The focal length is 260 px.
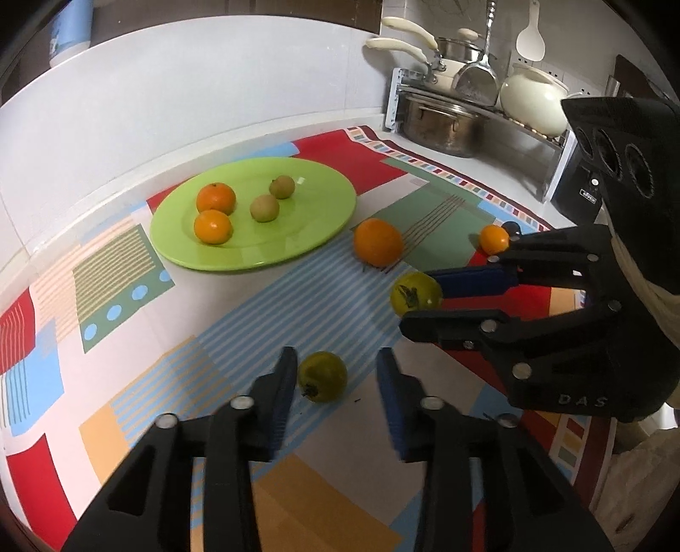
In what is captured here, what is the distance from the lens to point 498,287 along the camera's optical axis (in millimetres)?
125

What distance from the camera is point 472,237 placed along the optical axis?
25.7cm

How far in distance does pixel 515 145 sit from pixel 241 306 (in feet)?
2.36

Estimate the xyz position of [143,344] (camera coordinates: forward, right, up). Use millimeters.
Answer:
(147, -139, -40)

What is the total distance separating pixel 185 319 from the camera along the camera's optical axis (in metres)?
0.17

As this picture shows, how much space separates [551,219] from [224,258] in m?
0.50

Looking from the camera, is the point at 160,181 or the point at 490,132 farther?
the point at 490,132

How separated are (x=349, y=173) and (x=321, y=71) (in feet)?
0.72

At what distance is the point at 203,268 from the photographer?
17.6cm

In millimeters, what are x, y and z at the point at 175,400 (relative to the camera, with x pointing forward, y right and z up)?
(126, -98, -68)

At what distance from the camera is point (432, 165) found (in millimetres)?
395

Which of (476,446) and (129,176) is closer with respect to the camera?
(476,446)

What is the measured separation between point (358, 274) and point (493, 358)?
0.441 ft

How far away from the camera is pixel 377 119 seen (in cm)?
49.1

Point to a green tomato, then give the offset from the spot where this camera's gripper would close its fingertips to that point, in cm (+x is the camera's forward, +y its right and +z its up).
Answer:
(322,376), offset (-0.6, -0.7, -0.9)

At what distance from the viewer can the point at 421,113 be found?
42.3cm

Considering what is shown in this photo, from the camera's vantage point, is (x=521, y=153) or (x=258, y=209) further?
(x=521, y=153)

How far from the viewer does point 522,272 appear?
119mm
